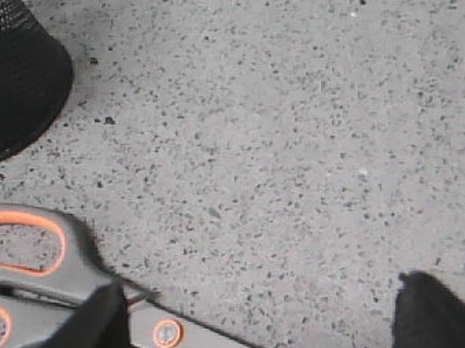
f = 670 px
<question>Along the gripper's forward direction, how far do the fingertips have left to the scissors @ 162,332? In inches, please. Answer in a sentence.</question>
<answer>Counting only the direction the gripper points, the scissors @ 162,332 is ahead of the jaw tips by 4.1 in.</answer>
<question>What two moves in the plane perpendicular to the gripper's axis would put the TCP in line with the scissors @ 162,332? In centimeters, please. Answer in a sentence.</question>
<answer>It's 3.7 cm left and 7.6 cm down in the gripper's frame.</answer>
